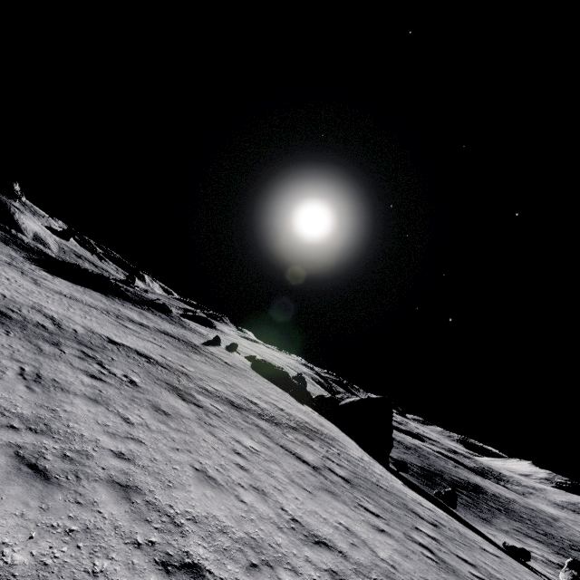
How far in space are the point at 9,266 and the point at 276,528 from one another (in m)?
30.9

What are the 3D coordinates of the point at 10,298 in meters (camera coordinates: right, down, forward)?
(-15.13, 0.47, 15.70)

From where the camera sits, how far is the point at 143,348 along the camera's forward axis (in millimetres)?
20062

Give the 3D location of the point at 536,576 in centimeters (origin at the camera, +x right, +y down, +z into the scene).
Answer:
(1165, 1358, 1373)

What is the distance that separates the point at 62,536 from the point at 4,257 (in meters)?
35.6

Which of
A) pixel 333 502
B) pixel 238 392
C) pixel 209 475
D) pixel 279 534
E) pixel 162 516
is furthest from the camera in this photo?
pixel 238 392

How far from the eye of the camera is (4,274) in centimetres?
2106

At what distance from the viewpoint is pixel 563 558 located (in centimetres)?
4272

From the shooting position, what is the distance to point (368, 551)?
27.9 feet

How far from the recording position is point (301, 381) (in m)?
64.1

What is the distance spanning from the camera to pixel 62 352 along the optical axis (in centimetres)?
1185

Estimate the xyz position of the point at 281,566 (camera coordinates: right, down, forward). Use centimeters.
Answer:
(-18, 585, 613)

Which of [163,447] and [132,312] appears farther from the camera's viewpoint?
[132,312]

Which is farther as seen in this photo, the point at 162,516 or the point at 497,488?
the point at 497,488

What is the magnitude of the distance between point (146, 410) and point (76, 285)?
105 ft

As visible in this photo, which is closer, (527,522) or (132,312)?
(132,312)

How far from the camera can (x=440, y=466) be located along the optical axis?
213 feet

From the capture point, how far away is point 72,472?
19.0 ft

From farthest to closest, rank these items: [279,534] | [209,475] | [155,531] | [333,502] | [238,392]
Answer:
1. [238,392]
2. [333,502]
3. [209,475]
4. [279,534]
5. [155,531]

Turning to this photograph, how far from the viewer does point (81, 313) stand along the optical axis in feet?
69.7

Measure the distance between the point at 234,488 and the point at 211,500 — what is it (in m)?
1.22

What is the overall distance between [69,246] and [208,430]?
71756 mm

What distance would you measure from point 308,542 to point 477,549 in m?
11.2
